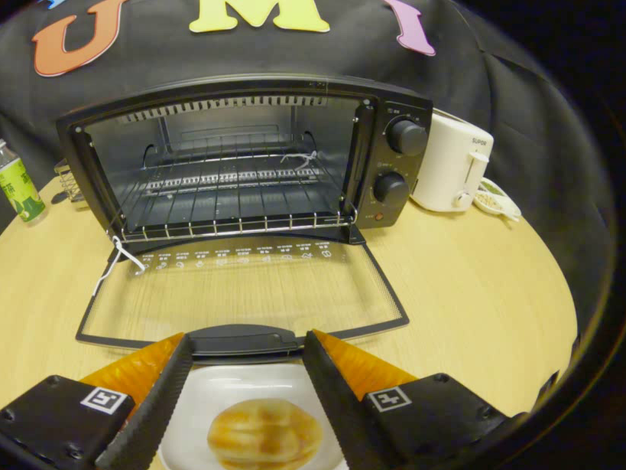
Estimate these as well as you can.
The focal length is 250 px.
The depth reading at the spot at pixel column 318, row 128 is 29.5cm.
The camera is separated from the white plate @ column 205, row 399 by 12.7cm.
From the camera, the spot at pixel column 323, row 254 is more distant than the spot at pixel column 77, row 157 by 14.4cm.
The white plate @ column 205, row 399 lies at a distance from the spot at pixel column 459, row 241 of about 37.0cm.
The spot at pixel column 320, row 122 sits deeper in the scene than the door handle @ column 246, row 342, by 14.3cm.
